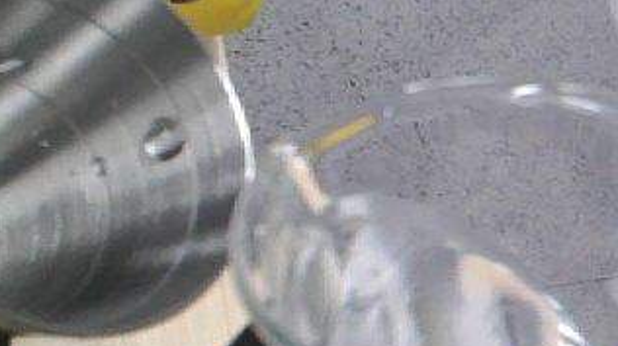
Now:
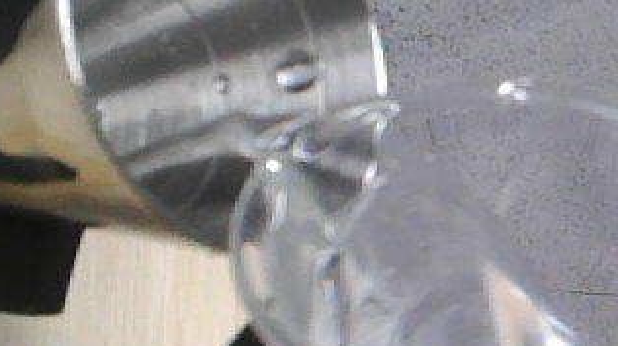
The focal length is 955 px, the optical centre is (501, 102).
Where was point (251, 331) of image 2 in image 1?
on the gripper
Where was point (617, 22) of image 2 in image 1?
[591, 7]
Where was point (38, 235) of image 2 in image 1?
out of view
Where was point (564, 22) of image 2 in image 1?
[535, 19]
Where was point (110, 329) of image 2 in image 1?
out of view
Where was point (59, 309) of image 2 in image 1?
out of view
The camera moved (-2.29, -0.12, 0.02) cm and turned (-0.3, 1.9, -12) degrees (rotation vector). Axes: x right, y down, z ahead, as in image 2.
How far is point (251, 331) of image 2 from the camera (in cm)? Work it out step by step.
Same point in image 1: it moves with the camera, so can't triangulate
Depth by eye ≈ 10.3 cm
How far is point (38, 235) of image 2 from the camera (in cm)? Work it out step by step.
Same point in image 1: out of view, so can't triangulate
Depth by eye ≈ 13.6 cm
